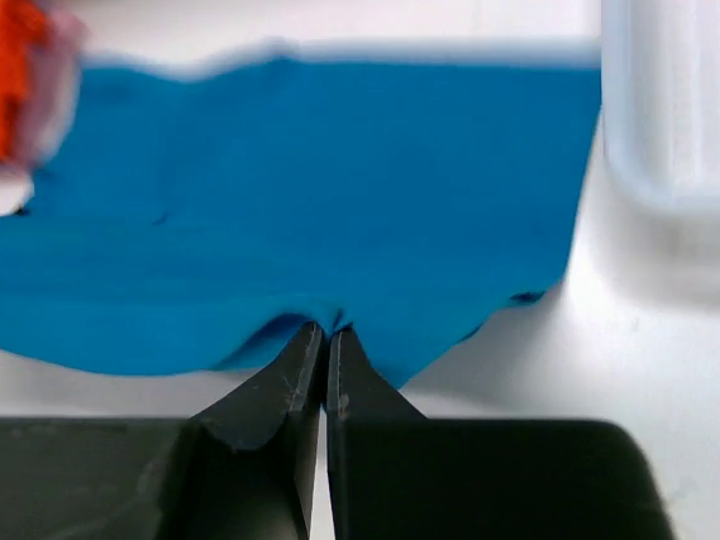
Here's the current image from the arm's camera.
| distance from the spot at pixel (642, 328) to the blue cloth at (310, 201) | 0.257 m |
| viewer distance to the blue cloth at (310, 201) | 0.410 m |
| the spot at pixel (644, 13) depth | 0.367 m |
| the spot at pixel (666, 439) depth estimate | 0.298 m |
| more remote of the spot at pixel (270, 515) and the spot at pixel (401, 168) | The spot at pixel (401, 168) |
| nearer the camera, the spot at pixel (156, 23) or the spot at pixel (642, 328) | The spot at pixel (642, 328) |
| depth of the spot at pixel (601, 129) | 0.359 m |
